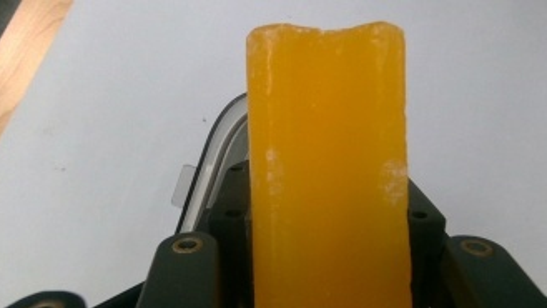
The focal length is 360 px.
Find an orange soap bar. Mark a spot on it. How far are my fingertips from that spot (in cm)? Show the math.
Where the fingertips would meet: pixel (303, 184), depth ~ 10.8 cm
Orange soap bar: pixel (325, 74), depth ~ 7.6 cm
Ahead = object depth - fingertip depth = 7.6 - 10.8 = -3.2 cm
Right of the fingertips ~ 0.3 cm
Down from the fingertips ~ -2.2 cm
Distance = sqrt(ahead**2 + right**2 + down**2) = sqrt((-3.2)**2 + 0.3**2 + (-2.2)**2) = 3.9 cm
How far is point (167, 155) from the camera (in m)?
0.239
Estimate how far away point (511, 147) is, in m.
0.222
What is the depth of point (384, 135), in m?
0.077
